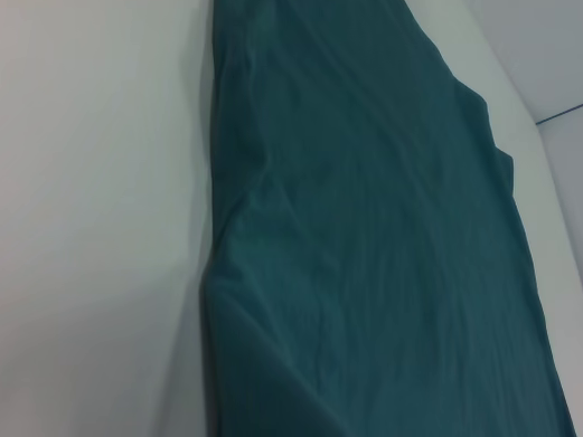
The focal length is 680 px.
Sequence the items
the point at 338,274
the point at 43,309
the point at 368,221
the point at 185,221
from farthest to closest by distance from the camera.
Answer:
1. the point at 368,221
2. the point at 338,274
3. the point at 185,221
4. the point at 43,309

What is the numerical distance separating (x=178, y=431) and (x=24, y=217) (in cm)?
8.5

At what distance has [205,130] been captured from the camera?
30.1cm

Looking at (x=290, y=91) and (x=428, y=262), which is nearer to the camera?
(x=290, y=91)

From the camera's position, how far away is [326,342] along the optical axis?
1.044 ft

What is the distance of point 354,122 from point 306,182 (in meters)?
0.112

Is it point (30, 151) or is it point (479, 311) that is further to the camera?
point (479, 311)

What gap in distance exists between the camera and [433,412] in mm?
399

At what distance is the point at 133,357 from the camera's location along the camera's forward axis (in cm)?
21.7

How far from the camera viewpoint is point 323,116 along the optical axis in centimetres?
41.8

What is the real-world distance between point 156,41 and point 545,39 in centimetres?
89.6

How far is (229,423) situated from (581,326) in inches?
30.16

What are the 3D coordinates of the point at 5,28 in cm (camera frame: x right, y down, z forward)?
(-9.3, -6.2, 21.8)

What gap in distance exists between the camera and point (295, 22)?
1.407 ft

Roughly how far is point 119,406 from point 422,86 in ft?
1.621

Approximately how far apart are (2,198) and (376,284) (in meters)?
0.243

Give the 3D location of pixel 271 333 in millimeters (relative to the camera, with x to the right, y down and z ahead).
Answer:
(-8, 46, 272)

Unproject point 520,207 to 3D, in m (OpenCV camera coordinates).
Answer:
(0.275, -0.014, 0.840)

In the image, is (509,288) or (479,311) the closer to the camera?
(479,311)

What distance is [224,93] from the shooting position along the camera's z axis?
320 mm

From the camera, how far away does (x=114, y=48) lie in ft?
0.869

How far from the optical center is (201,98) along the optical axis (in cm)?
30.7

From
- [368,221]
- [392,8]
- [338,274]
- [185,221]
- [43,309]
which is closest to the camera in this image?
[43,309]
